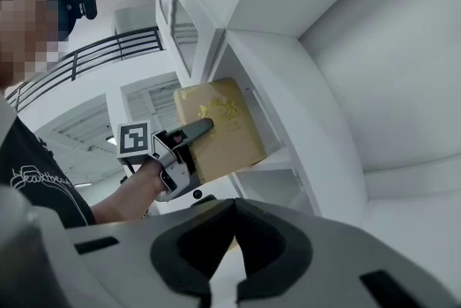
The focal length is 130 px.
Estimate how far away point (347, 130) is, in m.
0.28
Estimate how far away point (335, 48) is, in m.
0.25
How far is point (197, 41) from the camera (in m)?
0.28
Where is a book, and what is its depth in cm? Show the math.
Pixel: (232, 146)
Opposite edges: (203, 84), (234, 171)
Apparent size = sqrt((234 - 203)^2 + (171 - 84)^2) = 92 px
Physical size: about 21.4 cm
Depth = focal length * physical size / apparent size = 130 * 21.4 / 92 = 30.2 cm
